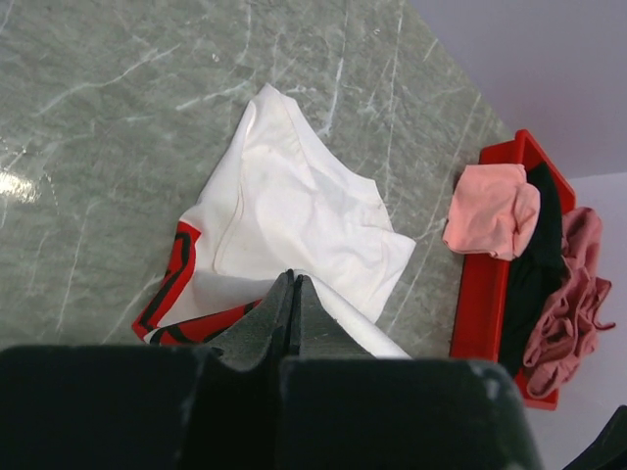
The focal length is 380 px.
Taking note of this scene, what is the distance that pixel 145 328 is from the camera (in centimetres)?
28.9

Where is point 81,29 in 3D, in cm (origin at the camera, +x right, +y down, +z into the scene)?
(-17.2, -15.5, 28.3)

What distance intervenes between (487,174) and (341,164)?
0.284 metres

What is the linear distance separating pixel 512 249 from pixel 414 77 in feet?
0.952

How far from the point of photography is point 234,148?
1.156 feet

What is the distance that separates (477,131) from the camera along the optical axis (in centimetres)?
68.1

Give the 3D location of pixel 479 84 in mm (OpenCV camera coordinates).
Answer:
(298, -272, 677)

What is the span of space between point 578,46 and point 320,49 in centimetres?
39.7

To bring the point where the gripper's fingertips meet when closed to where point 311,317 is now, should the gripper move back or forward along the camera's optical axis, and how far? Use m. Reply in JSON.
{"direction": "back", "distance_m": 0.051}

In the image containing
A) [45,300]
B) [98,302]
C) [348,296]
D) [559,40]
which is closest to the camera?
[45,300]

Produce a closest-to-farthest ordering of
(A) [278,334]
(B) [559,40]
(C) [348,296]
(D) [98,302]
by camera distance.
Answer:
(A) [278,334] < (D) [98,302] < (C) [348,296] < (B) [559,40]

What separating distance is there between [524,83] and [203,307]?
0.650 m

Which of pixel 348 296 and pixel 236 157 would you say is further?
pixel 348 296

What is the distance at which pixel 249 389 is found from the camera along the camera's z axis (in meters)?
0.047

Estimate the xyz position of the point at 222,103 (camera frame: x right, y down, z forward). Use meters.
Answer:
(-0.083, -0.126, 0.358)

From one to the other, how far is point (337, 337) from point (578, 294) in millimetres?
634

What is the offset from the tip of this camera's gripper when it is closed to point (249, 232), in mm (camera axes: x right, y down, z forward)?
(-52, -22, 203)

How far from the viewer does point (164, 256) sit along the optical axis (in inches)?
12.62

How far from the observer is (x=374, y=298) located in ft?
1.508

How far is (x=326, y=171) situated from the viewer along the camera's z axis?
1.384 ft

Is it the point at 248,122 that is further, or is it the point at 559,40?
the point at 559,40

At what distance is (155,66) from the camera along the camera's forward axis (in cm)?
31.7

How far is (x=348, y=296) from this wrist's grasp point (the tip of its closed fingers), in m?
0.287

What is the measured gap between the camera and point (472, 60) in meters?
0.630

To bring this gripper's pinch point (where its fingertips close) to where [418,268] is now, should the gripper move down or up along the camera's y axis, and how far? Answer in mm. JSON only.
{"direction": "down", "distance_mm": 28}

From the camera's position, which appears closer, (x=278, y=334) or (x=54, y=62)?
(x=278, y=334)

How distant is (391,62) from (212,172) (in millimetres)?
322
